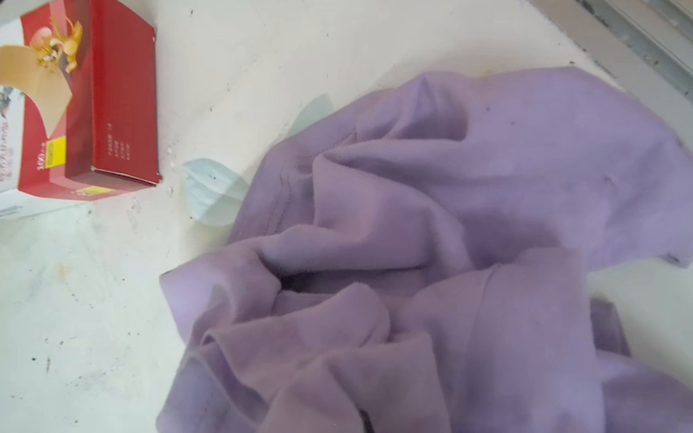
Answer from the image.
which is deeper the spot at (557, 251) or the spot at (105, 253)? The spot at (105, 253).
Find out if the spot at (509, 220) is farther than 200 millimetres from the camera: Nope.
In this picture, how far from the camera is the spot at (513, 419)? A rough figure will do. 111 millimetres.
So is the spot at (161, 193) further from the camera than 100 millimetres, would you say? Yep.
